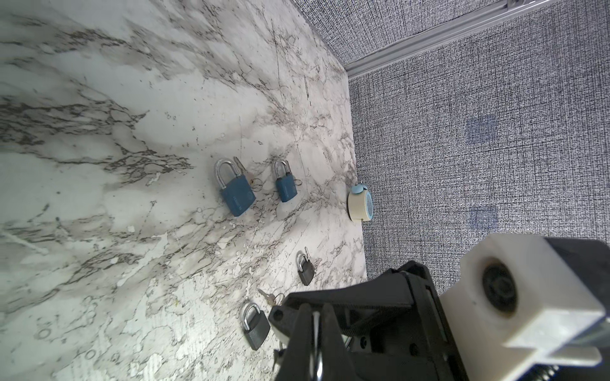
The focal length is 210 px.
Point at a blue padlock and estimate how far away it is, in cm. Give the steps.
Position in the image: (236, 192)
Opposite edges: (220, 192), (246, 179)
Size in the image = √((246 - 220)² + (192 - 179)²) = 29 px
Real size ≈ 3.4 cm
Depth = focal length · real size / size in the image = 210 · 3.4 / 29 = 24.6 cm
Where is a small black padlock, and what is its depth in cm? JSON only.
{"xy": [303, 264], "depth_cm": 38.3}
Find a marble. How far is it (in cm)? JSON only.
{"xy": [143, 89], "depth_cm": 18.8}
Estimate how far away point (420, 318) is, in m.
0.126
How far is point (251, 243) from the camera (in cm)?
28.2
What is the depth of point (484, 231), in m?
0.609
